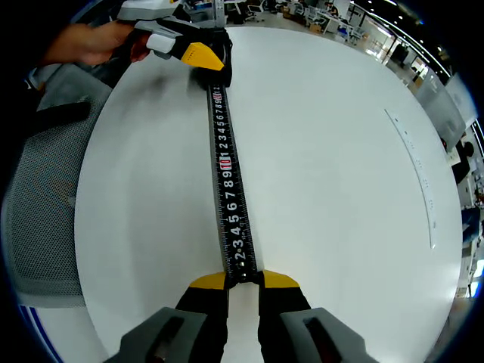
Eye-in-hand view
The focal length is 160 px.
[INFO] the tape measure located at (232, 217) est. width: 2 cm
